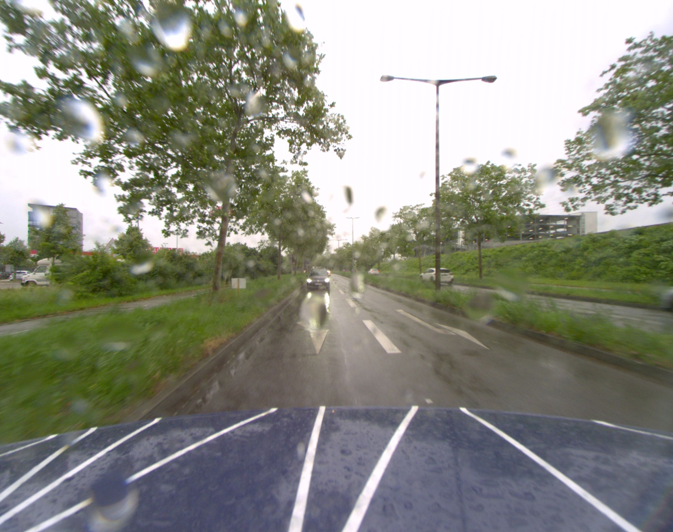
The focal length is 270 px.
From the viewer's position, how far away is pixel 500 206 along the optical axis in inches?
910

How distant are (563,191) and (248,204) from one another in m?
17.0

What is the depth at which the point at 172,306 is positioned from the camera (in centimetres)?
922

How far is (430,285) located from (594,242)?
31077 millimetres

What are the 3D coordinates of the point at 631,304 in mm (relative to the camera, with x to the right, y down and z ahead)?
(11829, 1544, 11625)

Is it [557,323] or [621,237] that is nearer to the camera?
[557,323]

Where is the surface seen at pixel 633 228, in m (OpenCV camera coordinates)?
(30.55, -3.82, 29.96)

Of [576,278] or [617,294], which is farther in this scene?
[576,278]

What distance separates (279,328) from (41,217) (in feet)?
73.1

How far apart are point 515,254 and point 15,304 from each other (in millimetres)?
51536

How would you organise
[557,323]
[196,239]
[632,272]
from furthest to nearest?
1. [632,272]
2. [196,239]
3. [557,323]

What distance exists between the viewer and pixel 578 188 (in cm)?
1558

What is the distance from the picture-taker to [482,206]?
77.1ft

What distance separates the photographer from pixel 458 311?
866cm

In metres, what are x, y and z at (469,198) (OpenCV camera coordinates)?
(11.90, -6.02, 25.34)

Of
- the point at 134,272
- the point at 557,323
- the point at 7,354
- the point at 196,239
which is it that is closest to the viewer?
the point at 7,354

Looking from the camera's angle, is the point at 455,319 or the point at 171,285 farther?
the point at 171,285

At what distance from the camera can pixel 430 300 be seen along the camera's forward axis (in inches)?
433

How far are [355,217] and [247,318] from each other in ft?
134

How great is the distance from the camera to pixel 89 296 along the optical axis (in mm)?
12313

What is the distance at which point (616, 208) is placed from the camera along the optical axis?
1425 cm

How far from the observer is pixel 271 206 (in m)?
20.1

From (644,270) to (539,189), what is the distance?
10.7 meters
